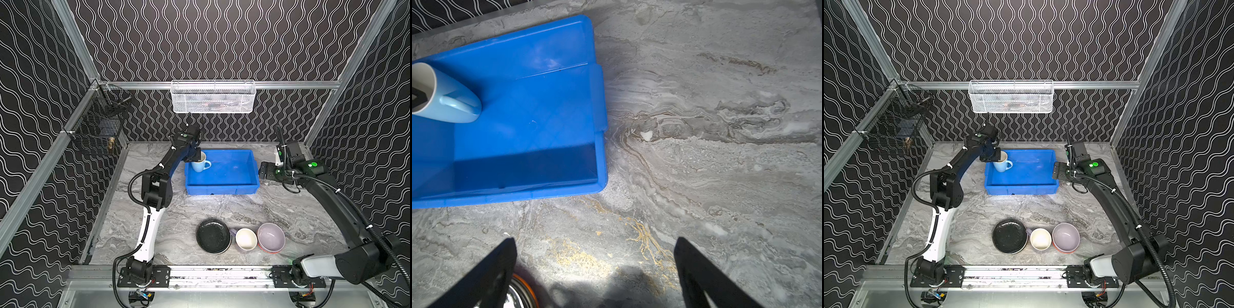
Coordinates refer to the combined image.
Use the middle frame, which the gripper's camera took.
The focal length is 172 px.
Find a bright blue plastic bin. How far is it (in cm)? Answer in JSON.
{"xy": [496, 195], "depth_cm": 25.4}
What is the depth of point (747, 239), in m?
0.267
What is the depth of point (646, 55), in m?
0.329
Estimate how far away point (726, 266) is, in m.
0.269
